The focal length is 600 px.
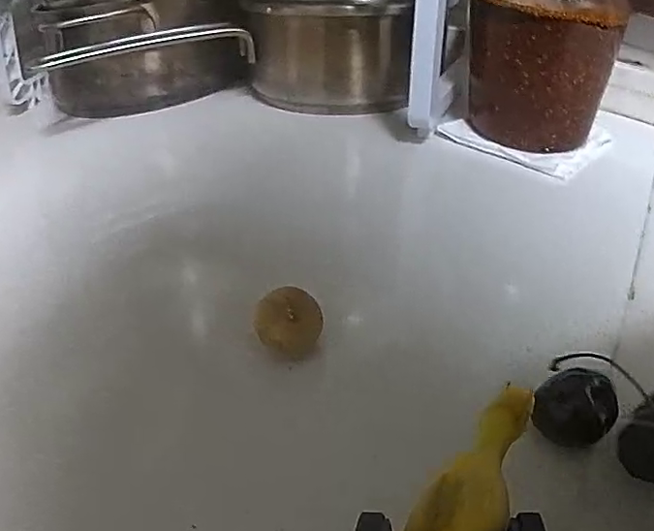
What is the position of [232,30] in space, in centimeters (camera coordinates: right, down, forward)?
(-7.6, -17.5, 41.6)

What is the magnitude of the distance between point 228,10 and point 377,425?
358 mm

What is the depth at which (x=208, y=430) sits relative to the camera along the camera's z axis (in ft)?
0.654

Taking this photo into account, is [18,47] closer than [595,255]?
No

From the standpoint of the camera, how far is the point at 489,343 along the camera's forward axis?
228mm

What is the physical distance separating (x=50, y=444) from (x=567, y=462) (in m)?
0.185

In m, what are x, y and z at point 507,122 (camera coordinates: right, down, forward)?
(0.112, -0.095, 0.367)

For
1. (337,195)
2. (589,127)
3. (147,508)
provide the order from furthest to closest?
(589,127), (337,195), (147,508)

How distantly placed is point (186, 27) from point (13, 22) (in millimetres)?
189

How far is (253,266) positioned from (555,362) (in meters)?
0.141

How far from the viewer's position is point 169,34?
1.344 ft

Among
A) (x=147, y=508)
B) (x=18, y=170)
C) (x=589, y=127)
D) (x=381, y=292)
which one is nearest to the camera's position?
(x=147, y=508)

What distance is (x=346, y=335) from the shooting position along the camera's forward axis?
23.5 centimetres

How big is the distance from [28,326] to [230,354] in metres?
0.105

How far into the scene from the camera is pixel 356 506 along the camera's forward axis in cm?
17.1

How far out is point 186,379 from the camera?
8.65 inches

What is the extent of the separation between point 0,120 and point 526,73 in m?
0.462

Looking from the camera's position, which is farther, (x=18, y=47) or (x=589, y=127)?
(x=18, y=47)

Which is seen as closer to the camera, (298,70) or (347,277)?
(347,277)

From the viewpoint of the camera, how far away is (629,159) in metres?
0.378

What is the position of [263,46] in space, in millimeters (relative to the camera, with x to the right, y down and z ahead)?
(-52, -161, 418)

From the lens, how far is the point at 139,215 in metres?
0.324

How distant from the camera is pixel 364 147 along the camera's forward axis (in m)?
0.379
